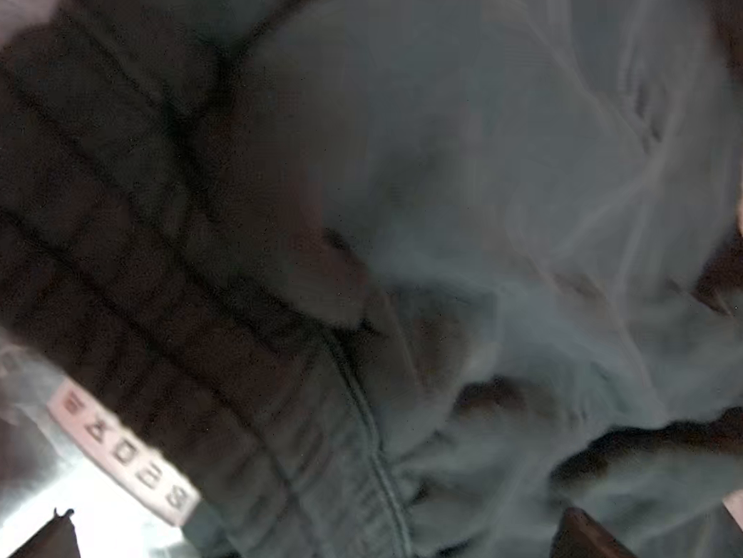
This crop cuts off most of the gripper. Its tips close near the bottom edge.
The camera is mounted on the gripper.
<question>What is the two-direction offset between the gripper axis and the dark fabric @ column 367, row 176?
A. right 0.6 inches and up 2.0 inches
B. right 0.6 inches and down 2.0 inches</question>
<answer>A</answer>
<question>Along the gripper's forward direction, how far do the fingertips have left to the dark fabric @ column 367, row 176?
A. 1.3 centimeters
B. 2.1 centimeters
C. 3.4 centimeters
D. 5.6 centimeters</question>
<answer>D</answer>
